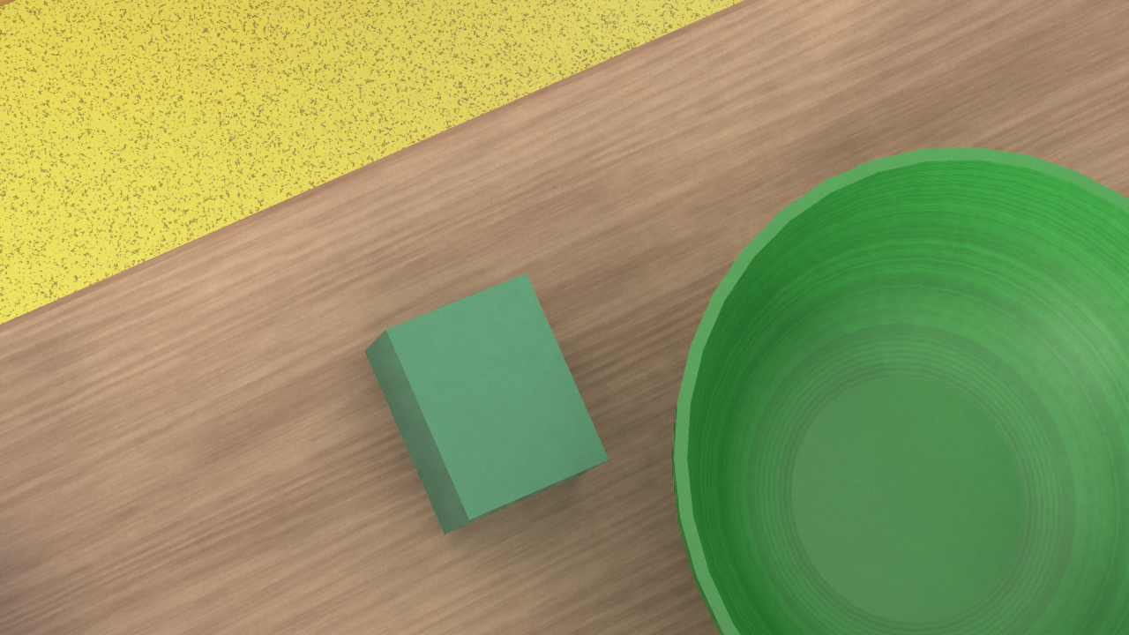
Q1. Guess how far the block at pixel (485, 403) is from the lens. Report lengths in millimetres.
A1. 608

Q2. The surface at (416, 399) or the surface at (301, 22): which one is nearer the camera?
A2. surface at (416, 399)

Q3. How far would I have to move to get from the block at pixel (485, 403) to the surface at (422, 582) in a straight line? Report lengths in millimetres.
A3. 46

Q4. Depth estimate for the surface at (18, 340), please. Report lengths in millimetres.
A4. 609

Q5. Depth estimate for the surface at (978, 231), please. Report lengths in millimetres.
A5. 645

